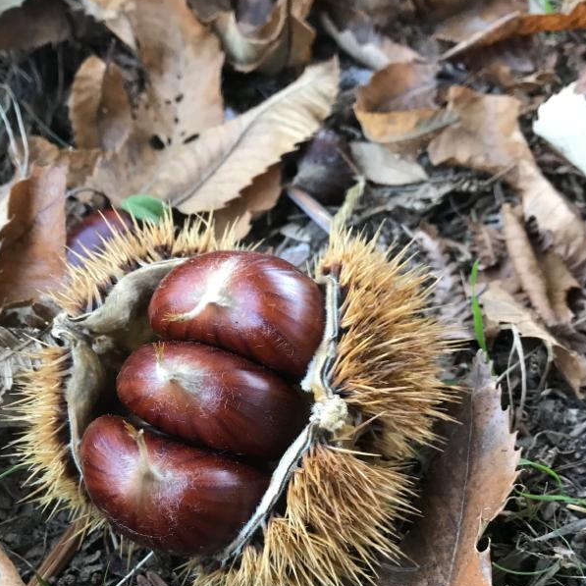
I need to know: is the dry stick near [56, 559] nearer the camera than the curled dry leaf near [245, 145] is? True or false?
True
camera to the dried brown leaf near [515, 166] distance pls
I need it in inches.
Approximately 10.1 in
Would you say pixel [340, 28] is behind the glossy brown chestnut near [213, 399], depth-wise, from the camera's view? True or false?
True
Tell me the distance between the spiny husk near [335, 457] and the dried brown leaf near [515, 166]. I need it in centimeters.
Approximately 9.4 cm
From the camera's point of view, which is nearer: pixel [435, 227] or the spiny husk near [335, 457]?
The spiny husk near [335, 457]
